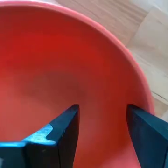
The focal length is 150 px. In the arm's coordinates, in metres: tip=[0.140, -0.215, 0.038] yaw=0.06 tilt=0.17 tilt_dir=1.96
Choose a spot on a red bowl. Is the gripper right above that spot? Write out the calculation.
Red bowl: at (8, 60)
Where the gripper would land: (103, 100)
Error right in the picture ≈ -0.080 m
Error up in the picture ≈ 0.034 m
Picture right, in the arm's axes = (cos(yaw), sin(yaw)) = (cos(0.06), sin(0.06)) = (0.998, 0.060)
Picture up, in the arm's axes = (-sin(yaw), cos(yaw)) = (-0.060, 0.998)
Move = error right × picture right + error up × picture up = -0.080 × (0.998, 0.060) + 0.034 × (-0.060, 0.998) = (-0.082, 0.029) m
New position = tip + move = (0.140, -0.215) + (-0.082, 0.029) = (0.058, -0.186) m
Length of the move = √((-0.082)² + 0.029²) = 0.087 m
Lined up (within 0.02 m)? 0.087 ≥ 0.02, so no
